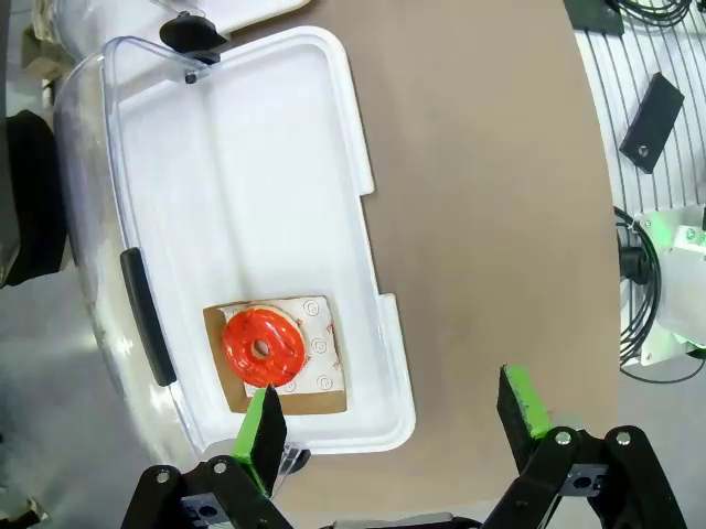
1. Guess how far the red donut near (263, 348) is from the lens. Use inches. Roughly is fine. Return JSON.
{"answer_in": 16}
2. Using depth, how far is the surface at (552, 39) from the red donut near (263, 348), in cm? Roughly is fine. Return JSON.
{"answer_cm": 45}
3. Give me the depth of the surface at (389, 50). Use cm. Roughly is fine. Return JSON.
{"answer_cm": 36}
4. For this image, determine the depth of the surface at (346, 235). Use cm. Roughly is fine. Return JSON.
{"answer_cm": 39}
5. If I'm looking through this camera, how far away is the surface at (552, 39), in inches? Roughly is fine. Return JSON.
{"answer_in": 13}
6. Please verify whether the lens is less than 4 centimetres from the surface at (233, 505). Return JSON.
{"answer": false}
